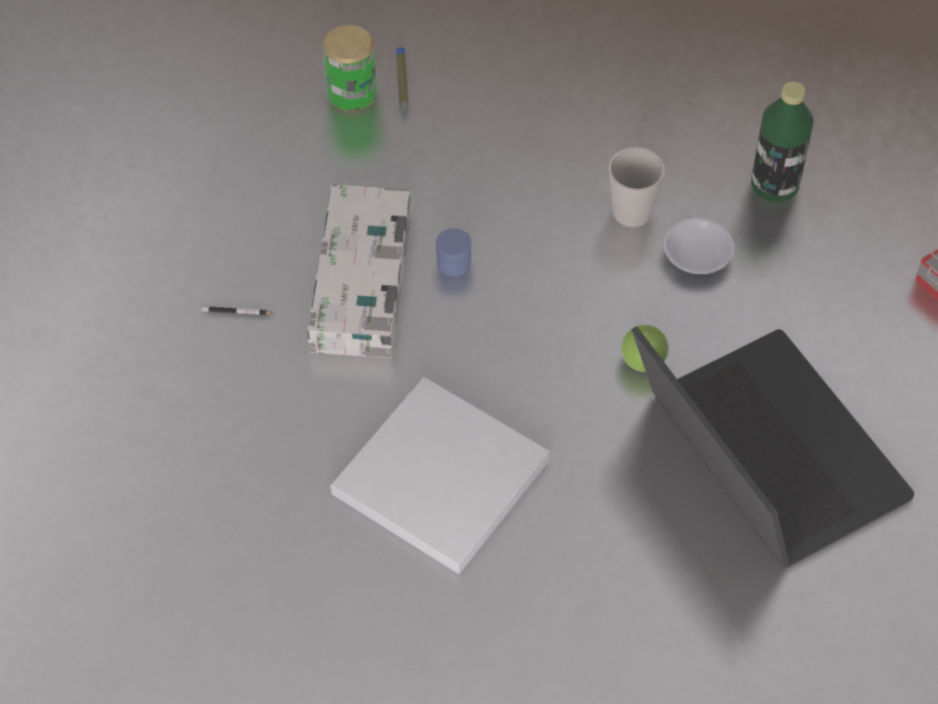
Input: How far away does the bowl at (699, 246) sit from the point where this was shot?
Output: approx. 2.68 metres
Input: How far away does the laptop at (779, 444) sit from the point where this was shot?
Output: approx. 2.48 metres
Input: How far away does the box at (360, 271) sit from the point where this was shot?
Output: approx. 2.59 metres
